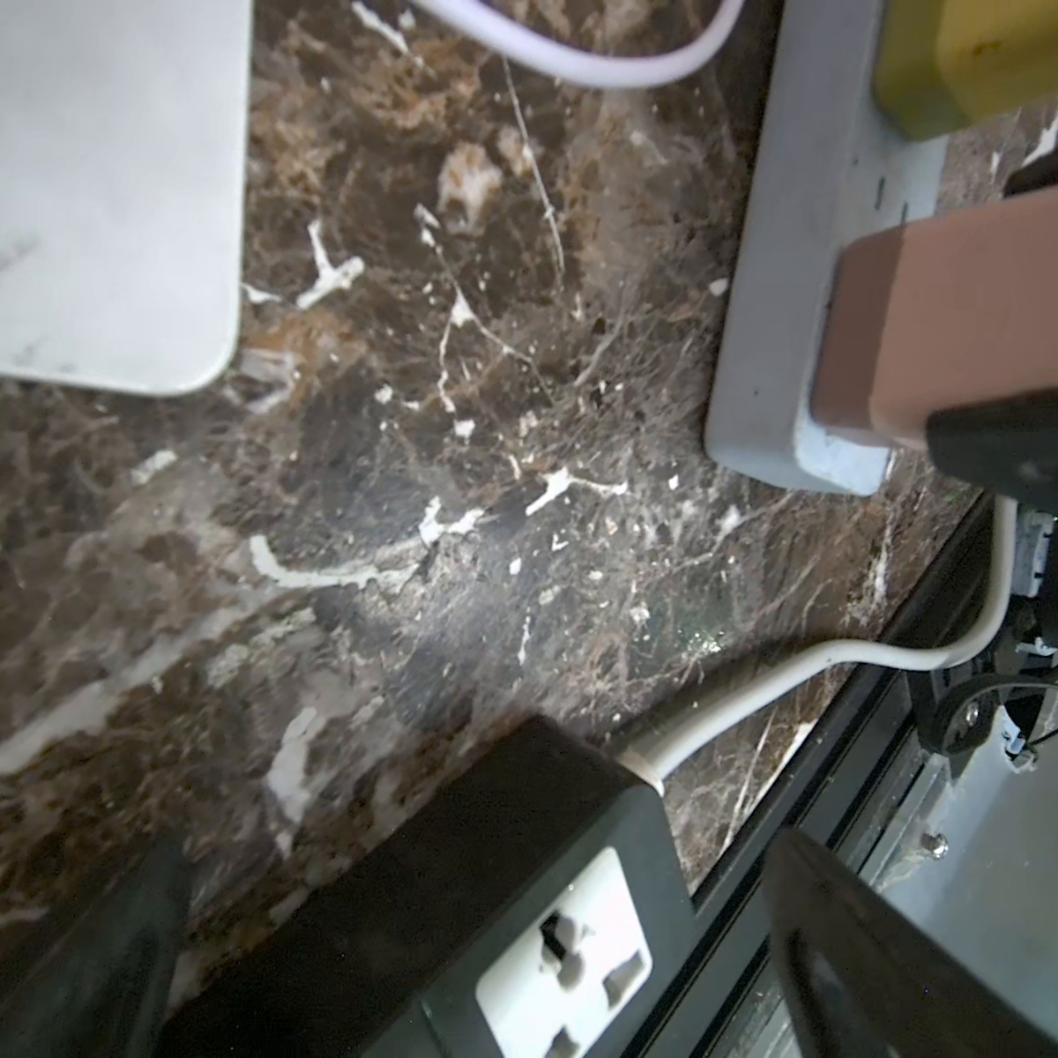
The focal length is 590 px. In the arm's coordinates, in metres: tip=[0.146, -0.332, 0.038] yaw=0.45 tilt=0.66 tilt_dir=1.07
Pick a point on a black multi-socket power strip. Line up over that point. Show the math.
Black multi-socket power strip: pixel (452, 898)
Going straight down, the gripper lands at: (390, 783)
Error right in the picture ~ 0.003 m
Error up in the picture ~ -0.012 m
Picture right, in the arm's axes = (cos(yaw), sin(yaw)) = (cos(0.45), sin(0.45)) = (0.900, 0.435)
Picture up, in the arm's axes = (-sin(yaw), cos(yaw)) = (-0.435, 0.900)
Move = error right * picture right + error up * picture up = 0.003 * (0.900, 0.435) + (-0.012) * (-0.435, 0.900) = (0.008, -0.009) m
Target = tip + move = (0.146, -0.332) + (0.008, -0.009) = (0.154, -0.341) m
Length of the move = sqrt(0.008**2 + (-0.009)**2) = 0.012 m
Lined up to begin with (within 0.02 m)? 0.012 < 0.02, so yes
